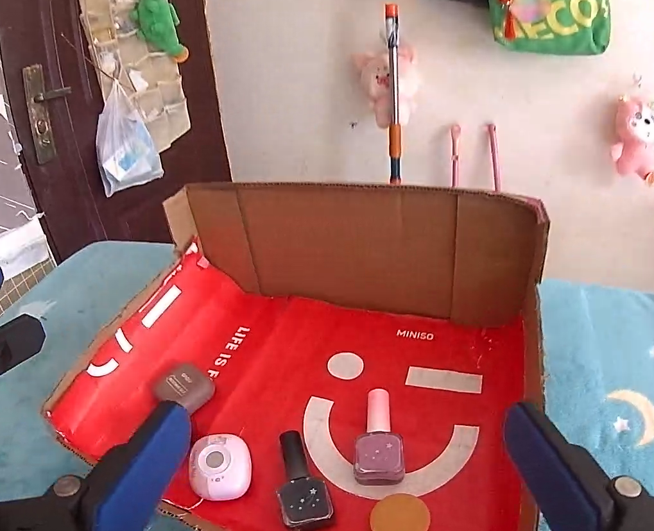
[request] Is the camera more than 0.15 m away from pixel [451, 227]? Return a boolean.
[reply] True
[request] Which is further into the scene, the box at pixel [371, 239] or pixel [517, 93]?
[reply] Pixel [517, 93]
[request] 0.5 m — is pixel [595, 8] closer than that to the camera? Return a boolean.
[reply] False
